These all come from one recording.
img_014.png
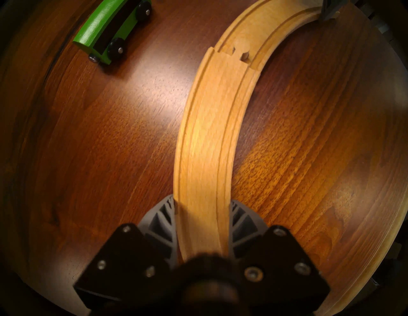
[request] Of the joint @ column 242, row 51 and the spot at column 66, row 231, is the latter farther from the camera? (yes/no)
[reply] yes
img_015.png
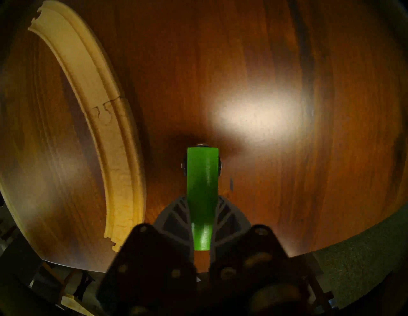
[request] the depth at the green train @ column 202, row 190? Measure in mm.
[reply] 113 mm.
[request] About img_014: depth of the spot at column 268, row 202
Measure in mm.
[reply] 125 mm from the camera.
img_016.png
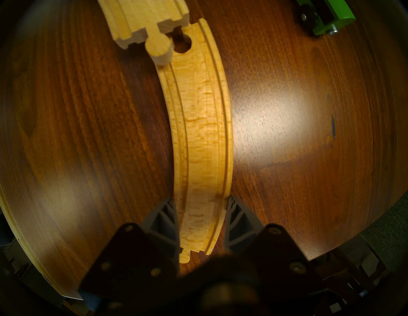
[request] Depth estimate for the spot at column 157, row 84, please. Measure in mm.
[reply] Close to 103 mm.
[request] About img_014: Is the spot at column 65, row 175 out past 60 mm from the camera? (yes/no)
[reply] yes
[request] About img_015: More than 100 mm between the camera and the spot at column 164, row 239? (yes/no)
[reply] no
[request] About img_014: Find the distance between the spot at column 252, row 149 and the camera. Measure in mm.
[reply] Looks like 123 mm.
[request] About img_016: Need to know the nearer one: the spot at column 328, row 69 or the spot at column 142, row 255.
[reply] The spot at column 142, row 255 is closer to the camera.
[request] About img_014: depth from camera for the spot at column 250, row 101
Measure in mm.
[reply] 121 mm from the camera.
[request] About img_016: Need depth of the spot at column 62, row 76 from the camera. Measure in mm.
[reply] Roughly 100 mm.
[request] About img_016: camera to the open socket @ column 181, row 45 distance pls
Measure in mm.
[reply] It's 98 mm away.
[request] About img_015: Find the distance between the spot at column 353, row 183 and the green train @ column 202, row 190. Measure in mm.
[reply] ~182 mm
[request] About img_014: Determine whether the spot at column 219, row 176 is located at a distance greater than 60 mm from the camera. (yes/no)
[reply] yes
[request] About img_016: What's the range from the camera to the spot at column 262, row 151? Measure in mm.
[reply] It's 114 mm away.
